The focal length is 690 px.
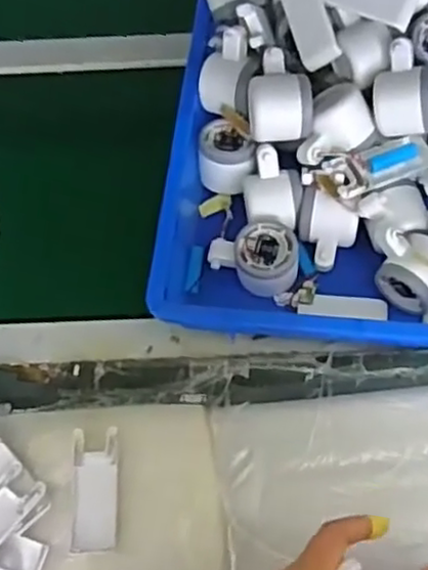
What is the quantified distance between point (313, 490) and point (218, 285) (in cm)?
20.7

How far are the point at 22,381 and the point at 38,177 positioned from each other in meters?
0.259

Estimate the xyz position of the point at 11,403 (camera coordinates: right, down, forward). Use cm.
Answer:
(-18.3, 10.9, 64.2)

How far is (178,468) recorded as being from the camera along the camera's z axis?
594mm

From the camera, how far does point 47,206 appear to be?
797mm

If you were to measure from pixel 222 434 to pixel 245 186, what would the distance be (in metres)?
0.234

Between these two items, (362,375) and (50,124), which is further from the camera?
(50,124)

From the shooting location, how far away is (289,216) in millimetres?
643

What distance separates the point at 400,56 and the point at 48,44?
1.403ft

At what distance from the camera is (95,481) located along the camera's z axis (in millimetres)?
591

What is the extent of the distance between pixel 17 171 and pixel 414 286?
0.452m

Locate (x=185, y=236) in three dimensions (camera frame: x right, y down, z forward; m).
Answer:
(-0.025, -0.045, 0.662)

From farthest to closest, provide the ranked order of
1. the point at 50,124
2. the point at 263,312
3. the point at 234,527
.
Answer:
1. the point at 50,124
2. the point at 263,312
3. the point at 234,527

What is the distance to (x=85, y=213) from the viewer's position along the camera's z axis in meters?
0.812

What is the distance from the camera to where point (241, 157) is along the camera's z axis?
0.657 meters

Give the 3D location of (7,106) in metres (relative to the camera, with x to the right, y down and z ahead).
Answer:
(-0.220, -0.191, 0.779)

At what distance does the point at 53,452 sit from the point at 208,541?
15.4cm

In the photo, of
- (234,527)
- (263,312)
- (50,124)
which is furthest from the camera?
(50,124)

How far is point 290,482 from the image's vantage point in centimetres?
58.8

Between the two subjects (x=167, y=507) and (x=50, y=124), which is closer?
(x=167, y=507)

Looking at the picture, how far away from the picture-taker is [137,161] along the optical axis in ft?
2.736

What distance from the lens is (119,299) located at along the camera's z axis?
2.683ft

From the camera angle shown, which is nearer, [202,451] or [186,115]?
[202,451]
